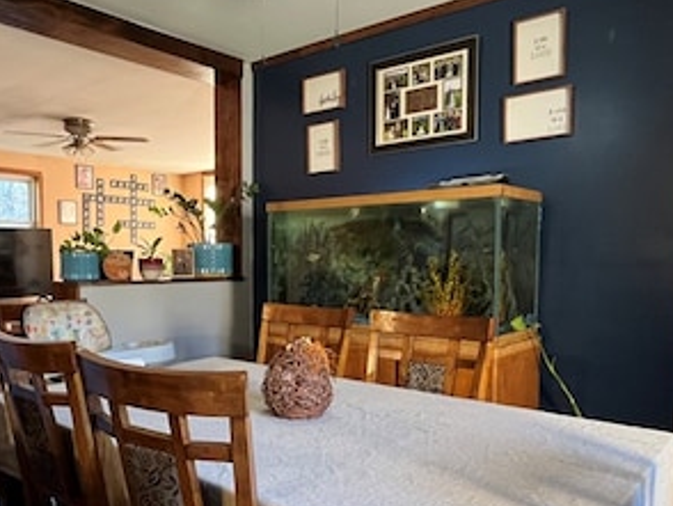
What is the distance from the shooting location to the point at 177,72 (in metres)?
3.78

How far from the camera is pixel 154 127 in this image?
584 centimetres

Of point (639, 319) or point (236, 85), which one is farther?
point (236, 85)

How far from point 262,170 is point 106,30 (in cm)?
131

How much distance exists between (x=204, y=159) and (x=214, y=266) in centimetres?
438

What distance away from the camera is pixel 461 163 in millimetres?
3330

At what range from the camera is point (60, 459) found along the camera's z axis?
1.26 metres

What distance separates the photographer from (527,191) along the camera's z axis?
3.04 meters

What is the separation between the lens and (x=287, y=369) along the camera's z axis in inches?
61.3

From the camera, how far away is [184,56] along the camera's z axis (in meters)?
3.62

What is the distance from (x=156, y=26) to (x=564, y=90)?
215 cm

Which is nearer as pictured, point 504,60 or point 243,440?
point 243,440

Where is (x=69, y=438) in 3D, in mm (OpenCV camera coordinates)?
(-612, 425, 1256)

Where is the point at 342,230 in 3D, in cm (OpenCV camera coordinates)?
(0, -11, 337)

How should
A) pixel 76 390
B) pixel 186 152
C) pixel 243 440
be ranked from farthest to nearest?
pixel 186 152, pixel 76 390, pixel 243 440

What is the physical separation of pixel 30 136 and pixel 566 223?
5.13 metres

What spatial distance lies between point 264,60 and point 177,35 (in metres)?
0.68

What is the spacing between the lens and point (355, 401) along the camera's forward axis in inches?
67.8

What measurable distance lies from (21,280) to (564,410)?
552cm

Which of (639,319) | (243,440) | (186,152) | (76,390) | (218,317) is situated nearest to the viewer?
(243,440)

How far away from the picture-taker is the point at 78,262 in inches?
117

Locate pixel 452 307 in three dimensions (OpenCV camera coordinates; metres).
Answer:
(0.52, 0.28, 2.98)

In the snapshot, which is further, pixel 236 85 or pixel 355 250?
pixel 236 85
